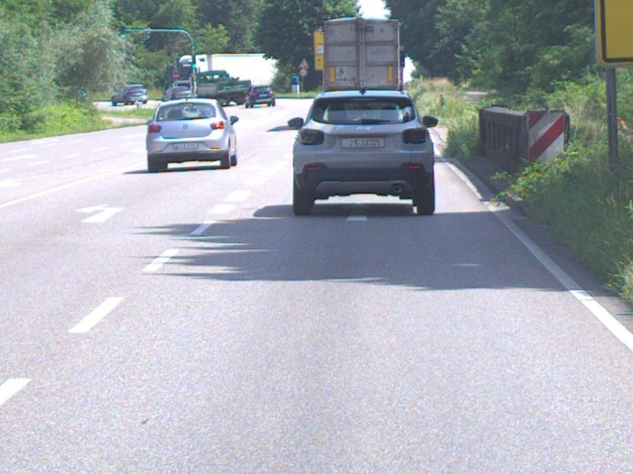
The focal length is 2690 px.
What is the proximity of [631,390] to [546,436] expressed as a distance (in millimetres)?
1870

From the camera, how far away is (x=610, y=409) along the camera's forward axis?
43.4 feet

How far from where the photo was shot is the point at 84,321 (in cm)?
1825

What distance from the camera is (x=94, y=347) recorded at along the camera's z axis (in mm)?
16409

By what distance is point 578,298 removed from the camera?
19.9 m

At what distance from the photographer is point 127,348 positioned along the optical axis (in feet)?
53.6

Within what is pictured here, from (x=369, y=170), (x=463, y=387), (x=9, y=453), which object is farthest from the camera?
(x=369, y=170)

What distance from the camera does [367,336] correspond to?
675 inches

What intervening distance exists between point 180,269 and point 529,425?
11.2 m

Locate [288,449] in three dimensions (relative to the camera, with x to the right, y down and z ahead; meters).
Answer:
(-0.12, 0.92, 11.75)

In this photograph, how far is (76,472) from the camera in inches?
438

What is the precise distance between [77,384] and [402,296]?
647 centimetres

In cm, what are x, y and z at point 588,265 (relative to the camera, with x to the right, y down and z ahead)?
(240, 25, 2364)

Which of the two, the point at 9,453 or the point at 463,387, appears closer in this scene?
the point at 9,453

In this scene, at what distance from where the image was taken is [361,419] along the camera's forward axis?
12.9 m

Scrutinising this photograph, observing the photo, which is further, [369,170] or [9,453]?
[369,170]

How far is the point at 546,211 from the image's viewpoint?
3230 centimetres

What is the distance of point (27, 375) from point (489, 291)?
22.2 ft

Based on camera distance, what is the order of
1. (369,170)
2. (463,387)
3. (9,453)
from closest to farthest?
1. (9,453)
2. (463,387)
3. (369,170)

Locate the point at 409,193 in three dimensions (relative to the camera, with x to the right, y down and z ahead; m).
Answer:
(1.11, -0.51, 32.22)

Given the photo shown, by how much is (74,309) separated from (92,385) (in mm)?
4644

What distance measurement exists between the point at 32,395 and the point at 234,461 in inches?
102
